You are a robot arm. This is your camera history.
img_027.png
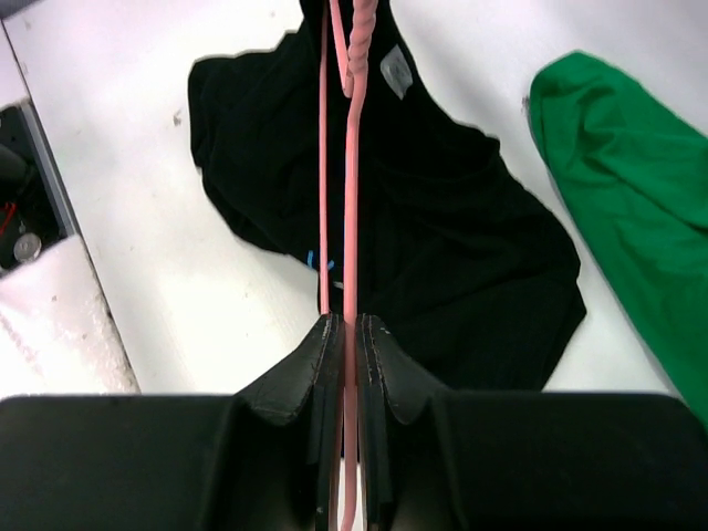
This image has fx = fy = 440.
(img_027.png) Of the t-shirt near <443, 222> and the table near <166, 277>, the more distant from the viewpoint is the table.
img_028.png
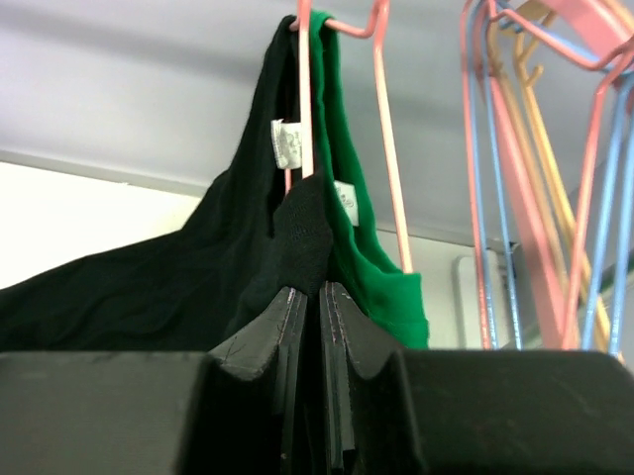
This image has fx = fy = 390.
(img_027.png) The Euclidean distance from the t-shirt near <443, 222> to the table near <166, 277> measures 10.2 inches.
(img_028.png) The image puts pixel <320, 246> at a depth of 5.4 inches.
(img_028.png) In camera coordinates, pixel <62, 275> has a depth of 20.5 inches.
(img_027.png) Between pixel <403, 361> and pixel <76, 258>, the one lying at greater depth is pixel <76, 258>.
